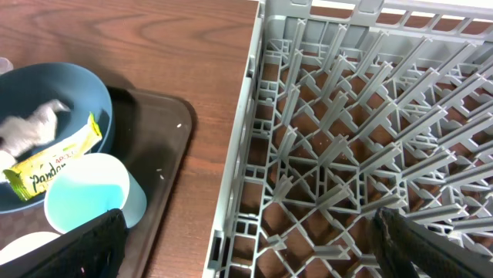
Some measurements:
Q1. does the gripper need to shift right to line up with the brown serving tray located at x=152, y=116
A1. nope

Q2. Is the brown serving tray beyond where the jaws end up after a 51 cm advance along their pointing direction?
A2. nope

Q3. Figure out the distance from the fingertips to the light blue cup located at x=95, y=188. Answer in cm.
A3. 23.9 cm

